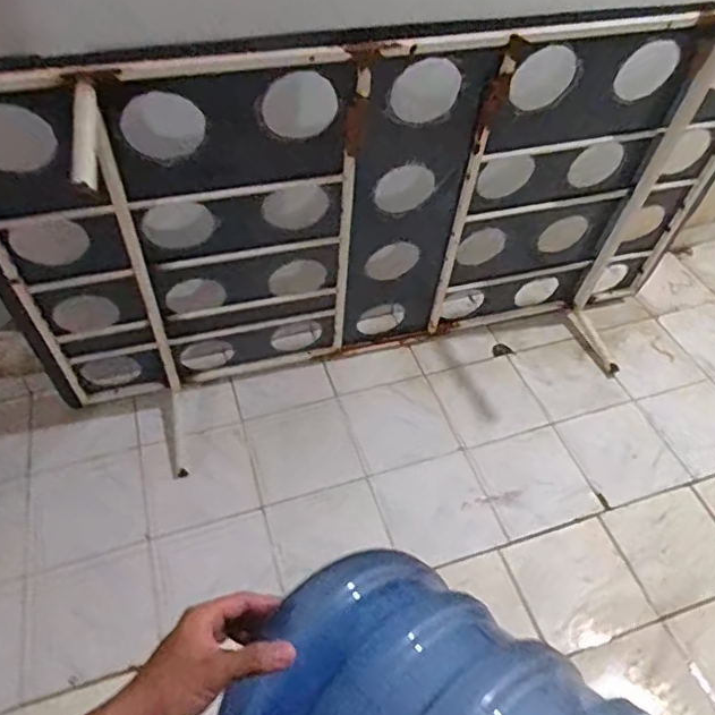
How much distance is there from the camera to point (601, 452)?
1.803 meters

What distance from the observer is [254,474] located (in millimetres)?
1766

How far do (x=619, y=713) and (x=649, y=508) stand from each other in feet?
4.598

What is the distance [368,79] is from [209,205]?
1.469ft

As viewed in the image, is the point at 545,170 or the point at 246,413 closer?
the point at 545,170

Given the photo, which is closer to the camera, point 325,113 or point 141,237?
point 141,237

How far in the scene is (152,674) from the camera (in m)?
0.494

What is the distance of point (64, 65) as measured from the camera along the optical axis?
3.462ft

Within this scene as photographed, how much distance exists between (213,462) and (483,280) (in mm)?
951

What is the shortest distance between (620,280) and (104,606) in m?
1.810

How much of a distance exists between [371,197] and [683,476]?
3.760 feet

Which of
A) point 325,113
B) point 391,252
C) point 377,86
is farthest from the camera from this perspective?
point 391,252

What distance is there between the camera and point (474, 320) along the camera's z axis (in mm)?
2051

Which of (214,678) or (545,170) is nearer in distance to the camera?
(214,678)

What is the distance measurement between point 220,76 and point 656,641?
1.553 meters

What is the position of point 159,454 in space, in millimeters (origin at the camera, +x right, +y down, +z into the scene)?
(-540, 262, 1762)

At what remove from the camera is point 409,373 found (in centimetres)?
200.4

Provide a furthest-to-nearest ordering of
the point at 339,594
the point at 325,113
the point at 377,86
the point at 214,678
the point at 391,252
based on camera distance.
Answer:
the point at 391,252, the point at 325,113, the point at 377,86, the point at 339,594, the point at 214,678

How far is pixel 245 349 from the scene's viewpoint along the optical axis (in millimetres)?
1901

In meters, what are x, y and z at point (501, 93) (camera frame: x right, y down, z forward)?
(0.319, -0.586, 1.363)

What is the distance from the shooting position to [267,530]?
1668 mm

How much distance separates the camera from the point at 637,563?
5.231 feet

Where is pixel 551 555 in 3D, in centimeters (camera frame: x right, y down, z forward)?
(48.6, 49.3, 161.7)
